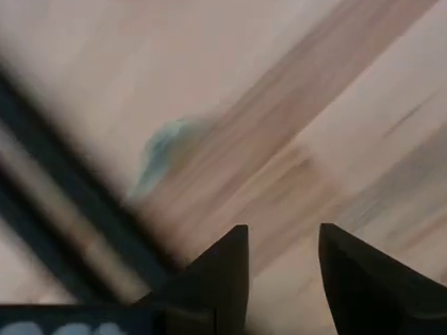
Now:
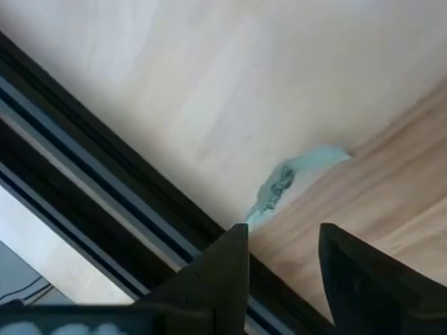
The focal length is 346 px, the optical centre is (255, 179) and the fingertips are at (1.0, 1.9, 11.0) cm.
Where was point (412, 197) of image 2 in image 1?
[248, 160]
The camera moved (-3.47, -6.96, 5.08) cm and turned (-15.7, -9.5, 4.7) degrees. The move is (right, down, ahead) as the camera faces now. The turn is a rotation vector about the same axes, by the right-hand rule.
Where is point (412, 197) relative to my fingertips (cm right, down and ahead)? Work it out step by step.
Same point in image 1: (248, 160)
Lens distortion: small
Without the rotation = (248, 160) rotated by (15.7, 9.5, -4.7) degrees = (302, 58)
Disparity in y = 58 − 197 = -139 px
Pixels from centre = 58 − 179 = -121 px
Depth = (focal length × move down − pixels from centre × move ahead) ÷ disparity = (346 × (-6.96) − (-121) × 5.08) ÷ (-139) = (-2408.16 − (-614.68)) ÷ (-139) = -1793.48 ÷ (-139) = 12.9 cm
Right of the camera = (x − centre x) × depth ÷ focal length = (412 − 255) × 12.9 ÷ 346 = 5.9 cm
Down from the camera = (y − centre y) × depth ÷ focal length = (197 − 179) × 12.9 ÷ 346 = 0.7 cm
From the fingertips = (right, down, depth) − fingertips = (5.9, 0.7, 12.9) − (1.0, 1.9, 11.0) = (4.9, -1.2, 1.9) cm
Between the fingers? no
